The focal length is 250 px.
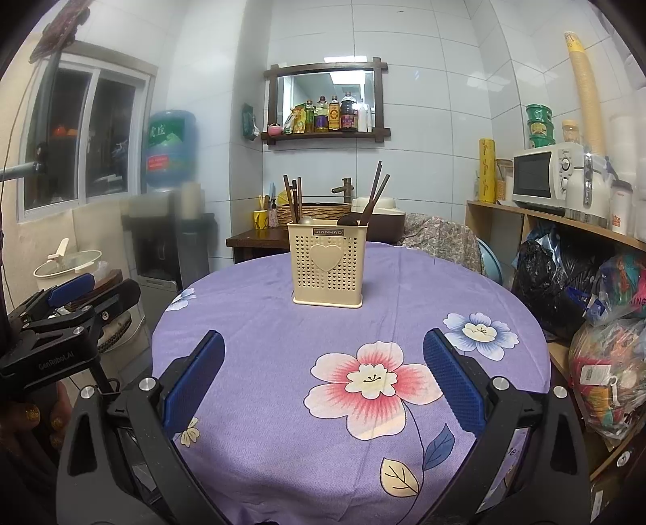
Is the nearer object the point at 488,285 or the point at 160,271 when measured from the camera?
the point at 488,285

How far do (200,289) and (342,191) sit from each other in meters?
1.012

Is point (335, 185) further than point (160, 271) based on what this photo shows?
Yes

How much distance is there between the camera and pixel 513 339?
0.308 meters

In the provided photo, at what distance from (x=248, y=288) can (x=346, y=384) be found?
1.126 ft

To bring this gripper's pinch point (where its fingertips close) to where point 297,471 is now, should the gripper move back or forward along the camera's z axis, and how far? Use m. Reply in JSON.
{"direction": "forward", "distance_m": 0.026}

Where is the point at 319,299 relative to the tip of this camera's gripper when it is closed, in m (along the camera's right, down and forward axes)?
(-0.008, 0.038, 0.338)

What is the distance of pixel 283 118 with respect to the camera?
1382mm

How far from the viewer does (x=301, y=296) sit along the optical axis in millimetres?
474

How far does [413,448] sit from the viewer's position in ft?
0.561

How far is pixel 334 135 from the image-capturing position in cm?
129.8

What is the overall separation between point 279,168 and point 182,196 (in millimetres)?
686

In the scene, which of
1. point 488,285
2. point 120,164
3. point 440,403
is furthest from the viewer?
point 120,164

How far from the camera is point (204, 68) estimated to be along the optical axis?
0.956m

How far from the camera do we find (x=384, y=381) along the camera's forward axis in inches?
10.58

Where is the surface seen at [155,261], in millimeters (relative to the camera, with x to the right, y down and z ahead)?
(-816, 4, 1008)

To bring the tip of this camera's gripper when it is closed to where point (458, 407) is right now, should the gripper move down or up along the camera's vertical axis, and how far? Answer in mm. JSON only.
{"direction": "down", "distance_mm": 19}

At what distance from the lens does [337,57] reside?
47.04 inches

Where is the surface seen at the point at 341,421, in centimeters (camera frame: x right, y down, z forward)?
(1.8, 16.3, 21.4)

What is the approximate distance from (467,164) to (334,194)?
858mm

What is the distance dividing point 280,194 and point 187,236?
623mm

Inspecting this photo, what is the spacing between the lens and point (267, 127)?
136.9 centimetres

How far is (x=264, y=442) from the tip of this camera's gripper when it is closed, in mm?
156

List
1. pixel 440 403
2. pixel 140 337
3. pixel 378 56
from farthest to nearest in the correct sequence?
pixel 378 56 → pixel 140 337 → pixel 440 403

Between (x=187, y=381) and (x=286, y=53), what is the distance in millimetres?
1858

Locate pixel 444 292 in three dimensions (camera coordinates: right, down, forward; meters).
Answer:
(0.269, 0.070, 0.505)

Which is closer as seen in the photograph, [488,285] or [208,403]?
[208,403]
